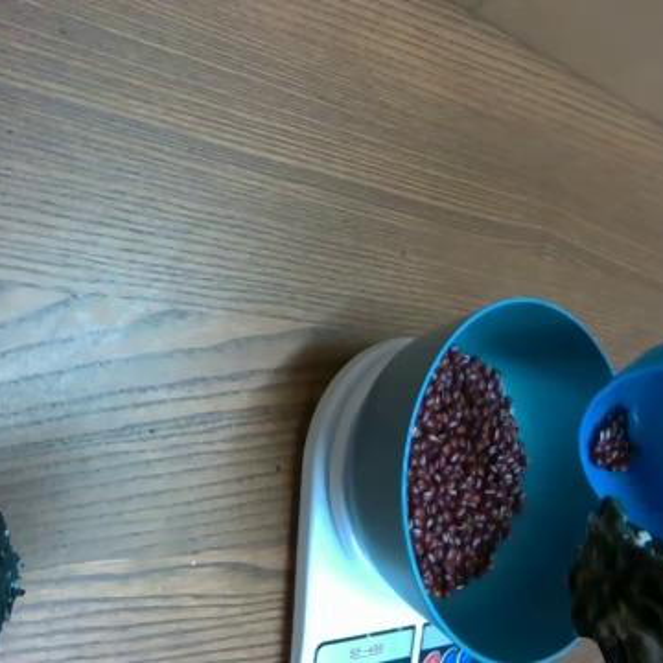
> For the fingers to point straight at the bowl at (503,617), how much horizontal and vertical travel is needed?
Just 9.9 cm right and 18.8 cm down.
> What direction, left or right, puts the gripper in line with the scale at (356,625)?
Right, no doubt.
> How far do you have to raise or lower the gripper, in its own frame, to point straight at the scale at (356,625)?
Offset is 20.2 cm down.
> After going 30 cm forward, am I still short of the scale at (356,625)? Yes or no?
No.
